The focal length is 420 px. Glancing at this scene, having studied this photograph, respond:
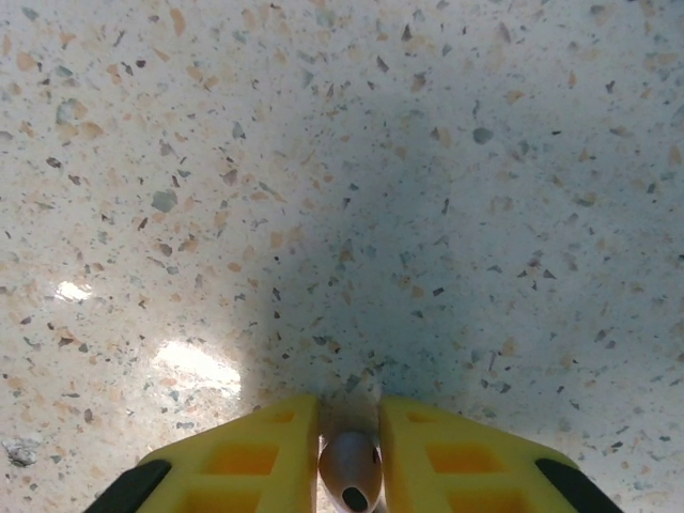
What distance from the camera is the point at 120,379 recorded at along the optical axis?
93 mm

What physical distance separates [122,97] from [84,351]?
5.4cm

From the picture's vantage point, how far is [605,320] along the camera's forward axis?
87 millimetres

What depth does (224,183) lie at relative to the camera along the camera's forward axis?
82 mm

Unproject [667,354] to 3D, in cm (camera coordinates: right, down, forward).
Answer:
(7.0, 2.0, 8.9)

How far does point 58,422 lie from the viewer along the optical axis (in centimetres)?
9.6

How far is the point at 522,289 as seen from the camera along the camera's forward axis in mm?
86

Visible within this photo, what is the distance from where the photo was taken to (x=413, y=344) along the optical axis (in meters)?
0.089

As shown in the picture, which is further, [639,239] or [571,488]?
[639,239]

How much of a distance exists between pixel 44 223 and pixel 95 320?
2.2 centimetres

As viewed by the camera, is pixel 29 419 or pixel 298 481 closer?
pixel 298 481

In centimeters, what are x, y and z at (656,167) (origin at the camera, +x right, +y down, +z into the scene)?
(6.0, -1.8, 7.9)

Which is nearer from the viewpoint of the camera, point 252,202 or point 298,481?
point 298,481

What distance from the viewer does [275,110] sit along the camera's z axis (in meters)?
0.078

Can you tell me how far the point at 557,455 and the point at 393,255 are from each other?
1.72 inches

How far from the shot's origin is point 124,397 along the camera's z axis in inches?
3.69

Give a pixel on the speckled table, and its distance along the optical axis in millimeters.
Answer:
[449,214], 82 millimeters

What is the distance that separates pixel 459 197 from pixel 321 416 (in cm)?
5.6

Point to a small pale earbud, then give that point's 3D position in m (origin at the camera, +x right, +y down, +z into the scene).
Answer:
[351,470], at (0.002, 0.045, 0.089)
